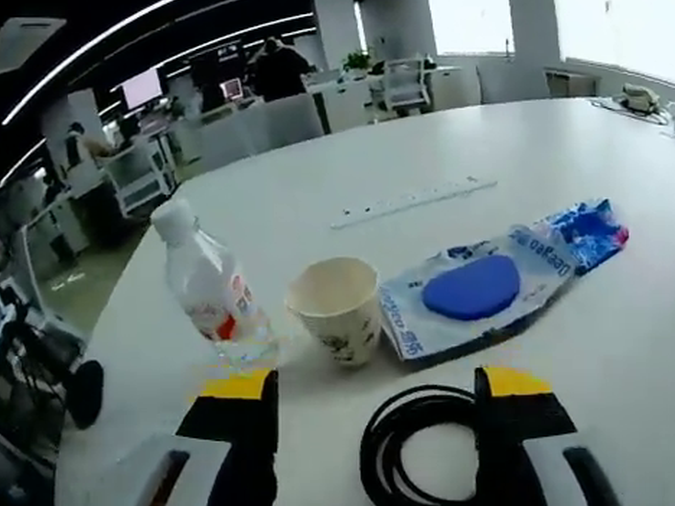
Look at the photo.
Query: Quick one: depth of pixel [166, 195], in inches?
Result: ~90.2 in
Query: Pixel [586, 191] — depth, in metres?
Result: ~0.380 m
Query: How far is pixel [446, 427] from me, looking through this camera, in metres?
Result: ~0.190 m
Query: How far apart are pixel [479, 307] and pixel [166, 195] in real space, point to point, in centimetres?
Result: ~264.7 cm
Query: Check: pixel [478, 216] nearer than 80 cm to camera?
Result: yes
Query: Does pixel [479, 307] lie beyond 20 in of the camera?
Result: no
